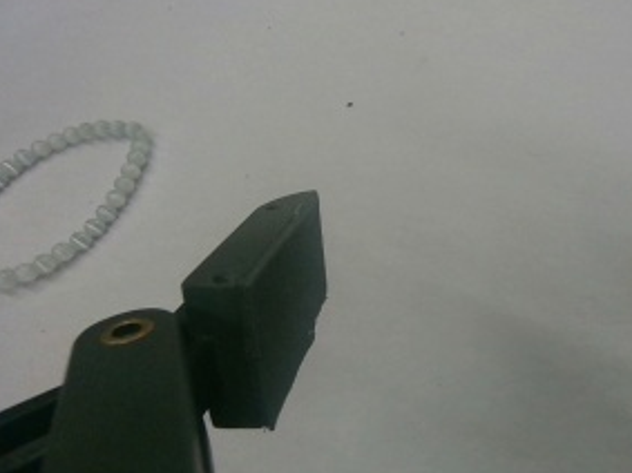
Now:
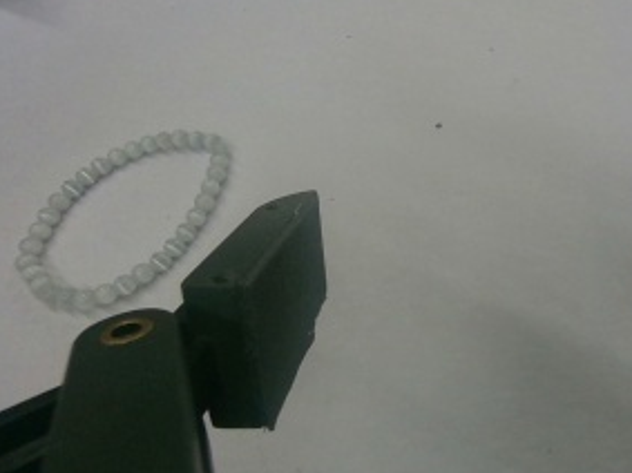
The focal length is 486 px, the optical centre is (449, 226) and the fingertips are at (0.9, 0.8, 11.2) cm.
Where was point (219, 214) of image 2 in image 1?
[140, 196]
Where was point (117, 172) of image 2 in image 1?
[41, 163]
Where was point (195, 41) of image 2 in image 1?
[120, 39]
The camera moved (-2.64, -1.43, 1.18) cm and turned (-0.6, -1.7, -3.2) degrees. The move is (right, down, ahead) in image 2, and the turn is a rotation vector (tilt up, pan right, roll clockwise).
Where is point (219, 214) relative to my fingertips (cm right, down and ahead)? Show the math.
Match in image 1: (140, 196)
Lens distortion: small
With the camera's turn undone = (140, 196) rotated by (0.6, 1.7, 3.2) degrees = (162, 175)
Shift in x = 162 − 219 = -57 px
Pixels from centre = 162 − 449 = -287 px
Depth = (focal length × move right − pixels from centre × move ahead) ÷ shift = (486 × (-2.64) − (-287) × 1.18) ÷ (-57) = (-1283.04 − (-338.66)) ÷ (-57) = -944.38 ÷ (-57) = 16.6 cm
Right of the camera = (x − centre x) × depth ÷ focal length = (219 − 449) × 16.6 ÷ 486 = -7.9 cm
Down from the camera = (y − centre y) × depth ÷ focal length = (214 − 226) × 16.6 ÷ 486 = -0.4 cm
From the fingertips = (right, down, depth) − fingertips = (-7.9, -0.4, 16.6) − (0.9, 0.8, 11.2) = (-8.8, -1.2, 5.4) cm
Between the fingers? no
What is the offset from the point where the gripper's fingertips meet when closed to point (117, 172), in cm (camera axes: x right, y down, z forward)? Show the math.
Match in image 1: (41, 163)
Lens distortion: small
With the camera's turn undone = (41, 163) rotated by (0.6, 1.7, 3.2) degrees = (69, 138)
Shift in x = 69 − 117 = -48 px
Pixels from centre = 69 − 449 = -380 px
Depth = (focal length × move right − pixels from centre × move ahead) ÷ shift = (486 × (-2.64) − (-380) × 1.18) ÷ (-48) = (-1283.04 − (-448.4)) ÷ (-48) = -834.64 ÷ (-48) = 17.4 cm
Right of the camera = (x − centre x) × depth ÷ focal length = (117 − 449) × 17.4 ÷ 486 = -11.9 cm
Down from the camera = (y − centre y) × depth ÷ focal length = (172 − 226) × 17.4 ÷ 486 = -1.9 cm
From the fingertips = (right, down, depth) − fingertips = (-11.9, -1.9, 17.4) − (0.9, 0.8, 11.2) = (-12.8, -2.7, 6.2) cm
Between the fingers? no
